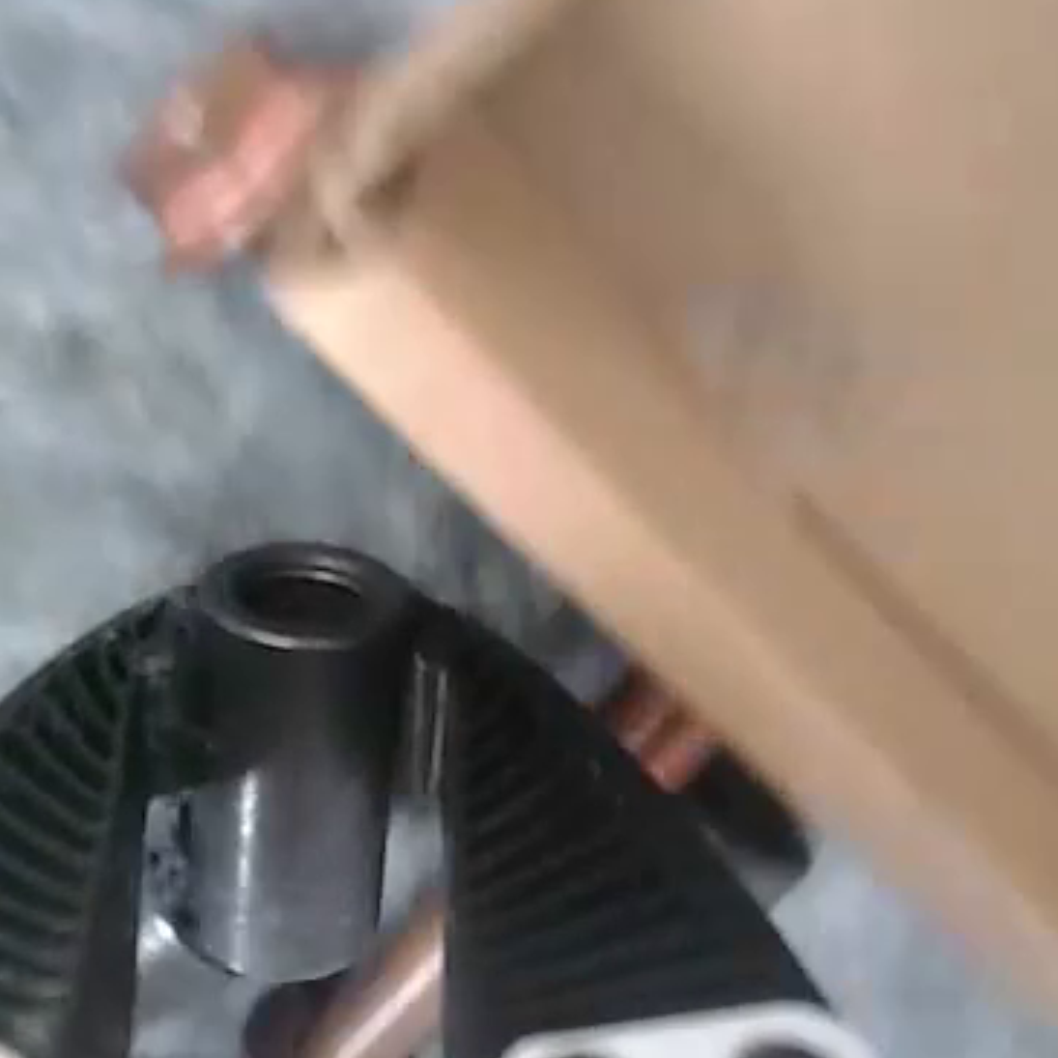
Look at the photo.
Question: Could you tell me the width of the small dark cylinder? I need it in centimetres. Return JSON.
Answer: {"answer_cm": 1.7}

Question: wondering how long the small dark cylinder is
I need it in centimetres. Return JSON.
Answer: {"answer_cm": 3.9}

